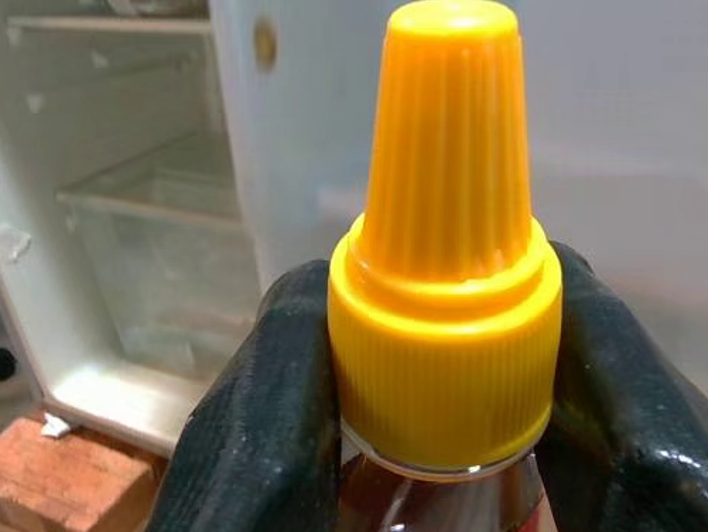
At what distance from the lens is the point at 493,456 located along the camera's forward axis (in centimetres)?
6.6

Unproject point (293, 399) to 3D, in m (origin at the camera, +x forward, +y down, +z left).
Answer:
(0.062, 0.014, 0.006)

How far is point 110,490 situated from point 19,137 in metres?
0.378

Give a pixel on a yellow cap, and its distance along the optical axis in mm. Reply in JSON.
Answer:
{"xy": [444, 232], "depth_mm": 58}

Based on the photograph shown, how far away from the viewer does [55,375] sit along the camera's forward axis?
0.682 meters

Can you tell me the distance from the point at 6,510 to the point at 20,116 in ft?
1.362

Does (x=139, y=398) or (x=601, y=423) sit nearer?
(x=601, y=423)

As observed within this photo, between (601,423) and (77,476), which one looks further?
(77,476)

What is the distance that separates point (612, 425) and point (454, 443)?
0.017 meters

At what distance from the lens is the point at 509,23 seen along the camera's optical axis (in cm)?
5.6

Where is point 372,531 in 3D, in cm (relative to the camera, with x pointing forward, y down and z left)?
(7.7, 3.5, -0.3)

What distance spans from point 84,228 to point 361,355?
656 mm

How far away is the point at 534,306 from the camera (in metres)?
0.060

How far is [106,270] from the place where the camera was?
0.666 meters

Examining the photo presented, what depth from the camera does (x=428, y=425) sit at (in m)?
0.063

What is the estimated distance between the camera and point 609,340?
0.064 meters

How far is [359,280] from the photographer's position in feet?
0.209
